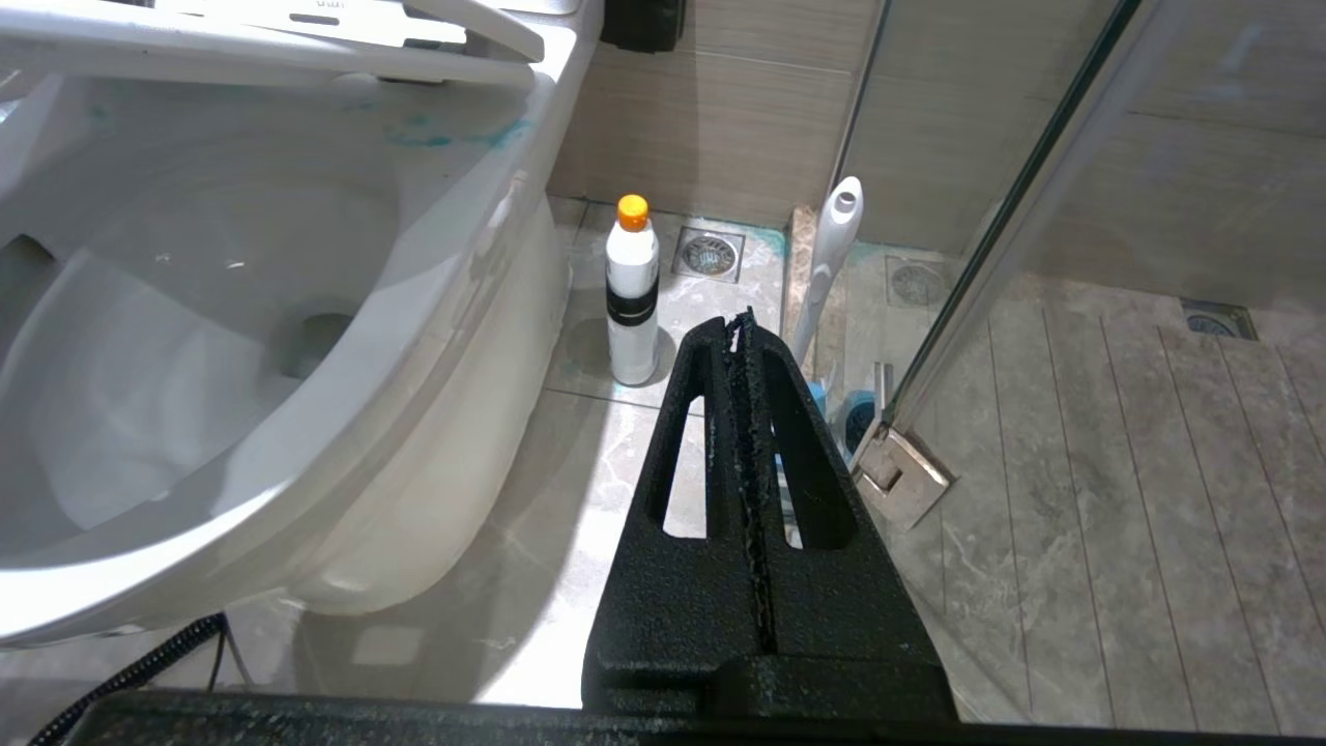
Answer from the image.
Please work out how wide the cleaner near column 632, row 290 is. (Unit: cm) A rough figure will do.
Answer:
6
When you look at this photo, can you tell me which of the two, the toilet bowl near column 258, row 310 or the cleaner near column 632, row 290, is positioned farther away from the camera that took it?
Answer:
cleaner
